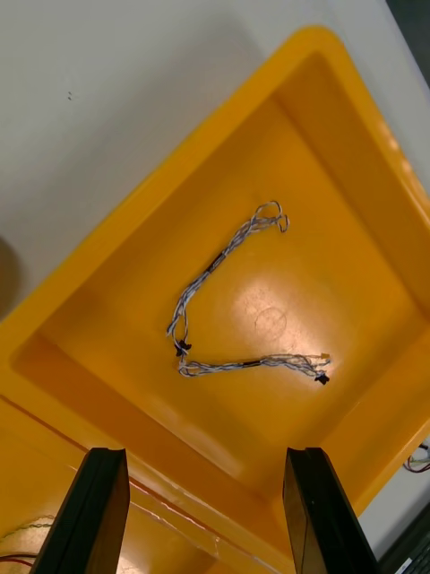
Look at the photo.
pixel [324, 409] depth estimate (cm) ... 37.1
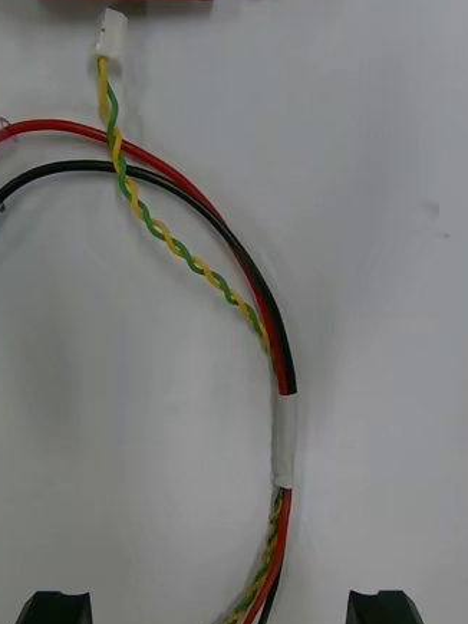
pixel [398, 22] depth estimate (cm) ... 10.5
